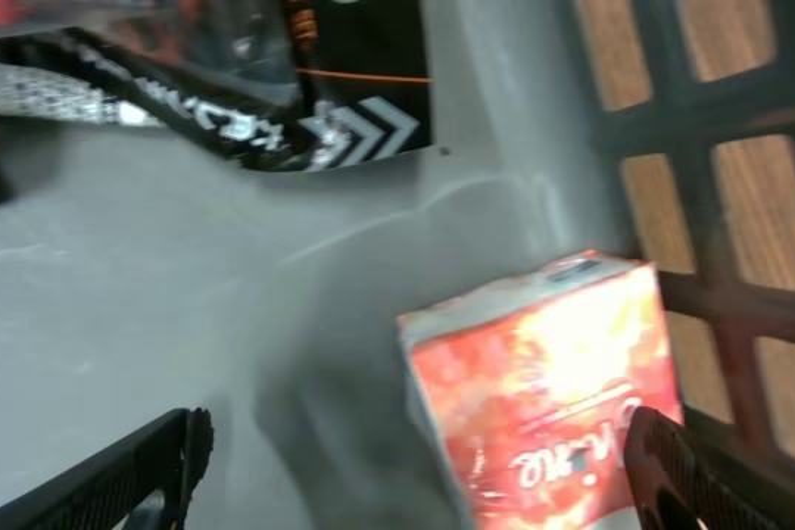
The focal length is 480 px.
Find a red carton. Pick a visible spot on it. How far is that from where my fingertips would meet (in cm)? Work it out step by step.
Where the fingertips would meet: at (409, 434), depth: about 9.5 cm
Red carton: at (539, 352), depth: about 9.5 cm
Forward = object depth - fingertip depth = 9.5 - 9.5 = 0.0 cm
Right of the fingertips: about 2.6 cm
Down from the fingertips: about -1.6 cm
Straight-line distance = sqrt(forward^2 + right^2 + down^2) = sqrt(0.0^2 + 2.6^2 + (-1.6)^2) = 3.1 cm
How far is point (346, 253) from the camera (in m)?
0.116
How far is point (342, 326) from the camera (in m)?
0.119
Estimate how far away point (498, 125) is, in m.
0.117
